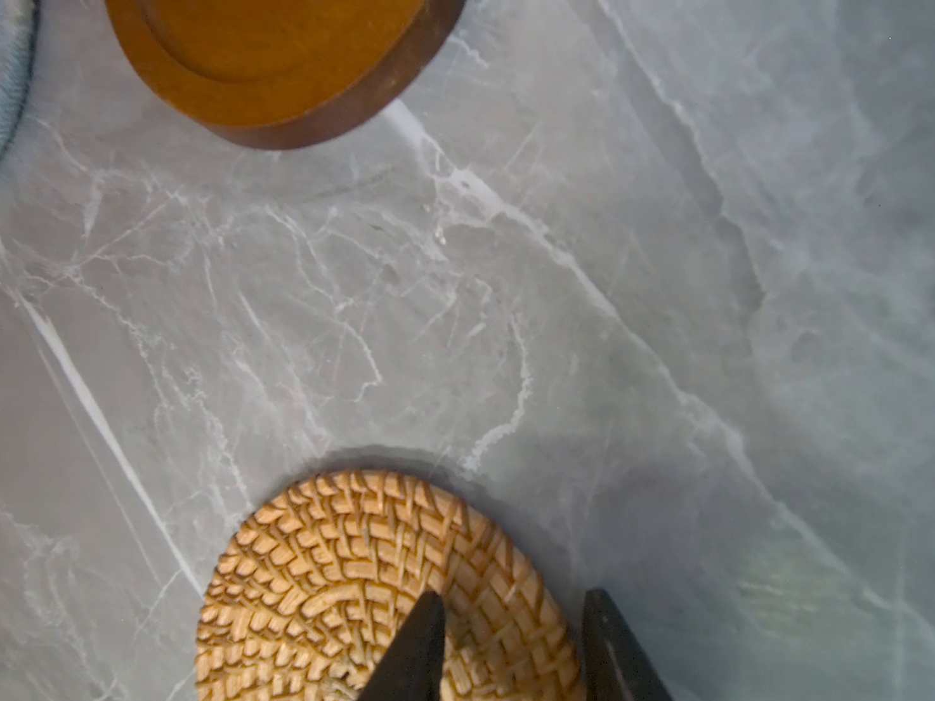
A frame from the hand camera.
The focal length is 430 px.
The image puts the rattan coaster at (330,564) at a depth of 10.8 centimeters.
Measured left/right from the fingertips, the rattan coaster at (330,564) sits 4.7 centimeters to the left.
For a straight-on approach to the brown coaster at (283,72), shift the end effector 5.9 centimeters to the left and 10.3 centimeters up.
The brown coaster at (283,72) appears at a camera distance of 10.7 centimeters.
